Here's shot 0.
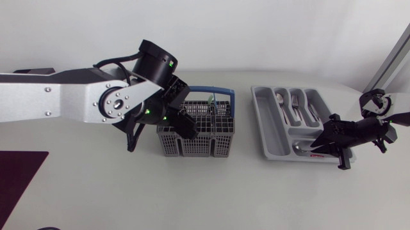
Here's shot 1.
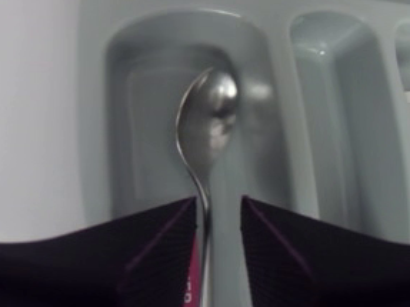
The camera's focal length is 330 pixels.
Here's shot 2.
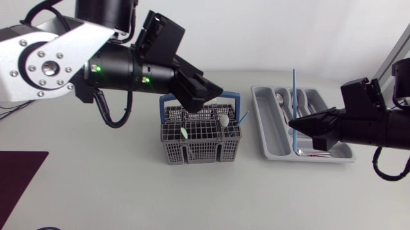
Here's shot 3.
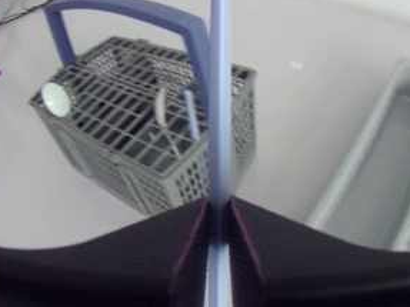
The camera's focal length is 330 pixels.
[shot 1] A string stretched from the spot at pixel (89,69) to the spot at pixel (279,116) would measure 65 mm.
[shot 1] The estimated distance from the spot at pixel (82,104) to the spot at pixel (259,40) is 65 mm.
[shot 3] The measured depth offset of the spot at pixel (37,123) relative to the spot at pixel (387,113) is 105 mm.
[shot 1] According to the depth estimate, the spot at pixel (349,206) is 138 mm from the camera.
